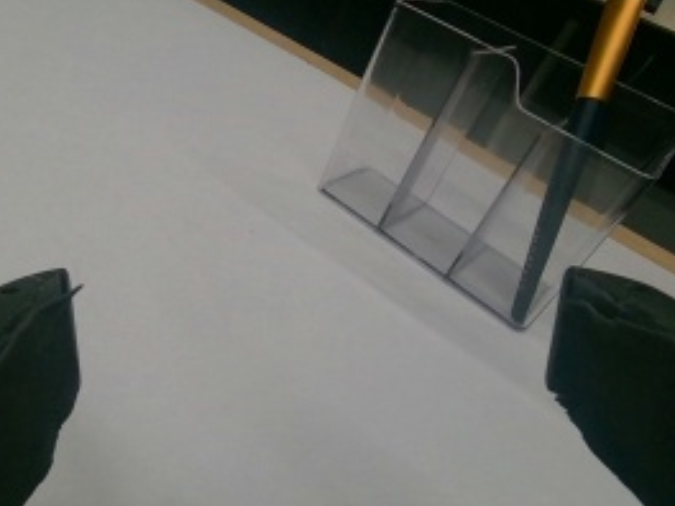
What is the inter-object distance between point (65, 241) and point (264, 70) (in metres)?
0.261

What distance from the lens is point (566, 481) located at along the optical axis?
0.687 ft

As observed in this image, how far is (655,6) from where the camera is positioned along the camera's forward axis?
1.256 metres

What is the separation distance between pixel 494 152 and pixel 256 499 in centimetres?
17.1

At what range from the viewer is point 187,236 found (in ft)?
0.750

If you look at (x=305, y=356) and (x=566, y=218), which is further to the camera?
(x=566, y=218)

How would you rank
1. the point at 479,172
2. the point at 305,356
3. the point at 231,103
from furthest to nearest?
the point at 231,103, the point at 479,172, the point at 305,356

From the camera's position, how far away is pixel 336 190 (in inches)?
11.70

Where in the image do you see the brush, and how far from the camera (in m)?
(581, 116), 0.260 m

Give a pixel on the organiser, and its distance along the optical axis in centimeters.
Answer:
(502,154), 24.5 centimeters

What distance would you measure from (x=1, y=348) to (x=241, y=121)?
28.7 cm

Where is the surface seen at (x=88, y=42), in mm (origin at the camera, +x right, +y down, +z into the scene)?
(-162, -138, 343)

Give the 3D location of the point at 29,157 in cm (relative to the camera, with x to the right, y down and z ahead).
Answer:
(-13.5, -4.2, 22.8)

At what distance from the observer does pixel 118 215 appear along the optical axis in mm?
222

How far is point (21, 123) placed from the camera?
0.244 meters

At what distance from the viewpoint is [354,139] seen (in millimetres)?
283

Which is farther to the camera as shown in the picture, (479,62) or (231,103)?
(231,103)

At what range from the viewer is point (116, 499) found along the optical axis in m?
0.136

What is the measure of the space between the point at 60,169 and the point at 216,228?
7.3cm
